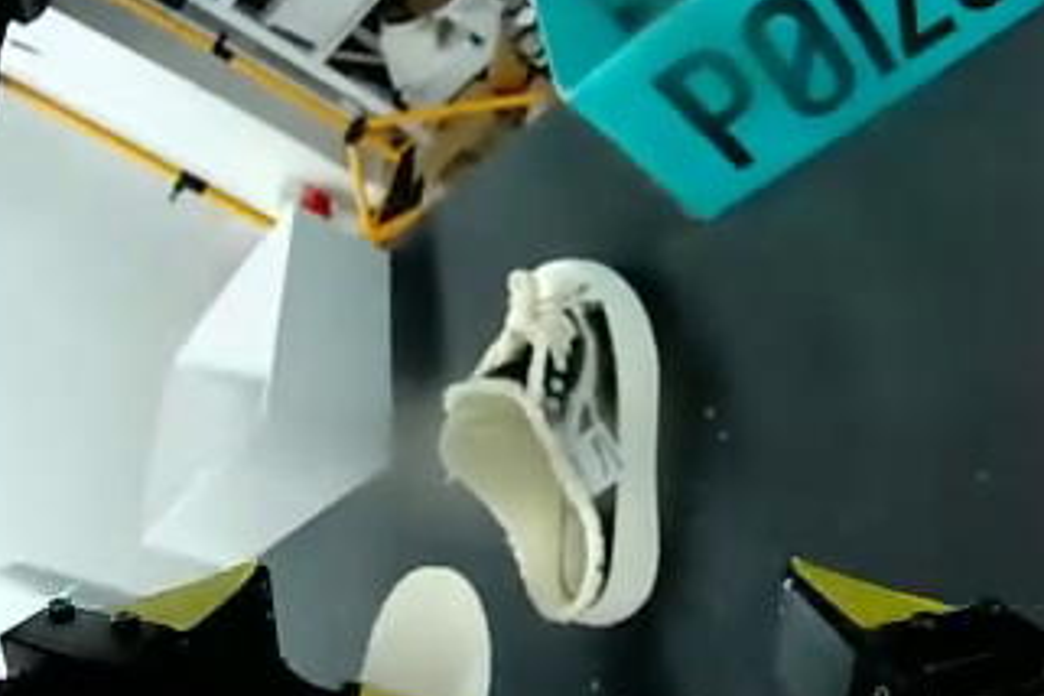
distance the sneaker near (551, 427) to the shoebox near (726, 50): 0.24 m
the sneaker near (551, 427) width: 0.14 m
